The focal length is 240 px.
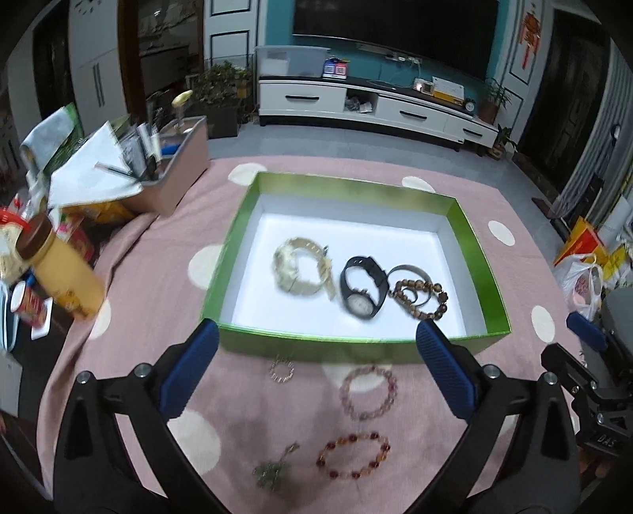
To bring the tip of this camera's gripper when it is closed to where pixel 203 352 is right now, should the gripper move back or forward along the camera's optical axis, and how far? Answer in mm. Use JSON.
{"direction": "back", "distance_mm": 41}

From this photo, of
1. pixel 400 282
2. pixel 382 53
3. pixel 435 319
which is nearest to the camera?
pixel 435 319

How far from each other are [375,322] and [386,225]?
15.5 centimetres

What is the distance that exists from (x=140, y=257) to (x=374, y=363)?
1.054 feet

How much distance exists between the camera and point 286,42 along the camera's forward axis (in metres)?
1.338

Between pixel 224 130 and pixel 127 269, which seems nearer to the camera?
pixel 127 269

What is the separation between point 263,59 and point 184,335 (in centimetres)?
170.6

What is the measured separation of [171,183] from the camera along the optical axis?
1.028 ft

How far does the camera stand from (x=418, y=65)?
142.0 centimetres

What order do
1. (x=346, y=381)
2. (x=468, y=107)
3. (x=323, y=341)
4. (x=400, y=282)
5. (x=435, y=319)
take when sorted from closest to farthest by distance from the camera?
(x=323, y=341), (x=346, y=381), (x=435, y=319), (x=400, y=282), (x=468, y=107)

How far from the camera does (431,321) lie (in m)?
0.102

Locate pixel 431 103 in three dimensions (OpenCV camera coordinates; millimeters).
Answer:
(862, -1104, 1432)

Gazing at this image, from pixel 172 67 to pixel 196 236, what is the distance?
137.91 inches

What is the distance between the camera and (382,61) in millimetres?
1452

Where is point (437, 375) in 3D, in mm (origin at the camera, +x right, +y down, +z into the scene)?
(50, 52, 82)

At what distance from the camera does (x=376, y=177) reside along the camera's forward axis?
43.4cm

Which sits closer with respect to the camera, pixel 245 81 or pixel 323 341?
pixel 323 341

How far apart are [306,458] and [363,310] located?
0.158m

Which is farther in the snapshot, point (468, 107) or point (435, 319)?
point (468, 107)

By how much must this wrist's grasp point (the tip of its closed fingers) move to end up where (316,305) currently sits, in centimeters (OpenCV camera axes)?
(0.0, 2.5, 12.6)

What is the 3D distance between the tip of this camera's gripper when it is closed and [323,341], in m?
0.045

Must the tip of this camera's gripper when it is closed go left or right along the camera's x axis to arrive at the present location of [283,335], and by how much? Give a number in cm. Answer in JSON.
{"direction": "left", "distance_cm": 2.3}

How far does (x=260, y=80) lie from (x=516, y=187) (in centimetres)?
227.1

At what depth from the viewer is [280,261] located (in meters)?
0.250

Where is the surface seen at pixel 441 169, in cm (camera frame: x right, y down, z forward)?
(87.9, -57.2, 148.7)

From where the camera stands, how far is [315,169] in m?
0.430

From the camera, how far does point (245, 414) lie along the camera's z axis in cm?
17.6
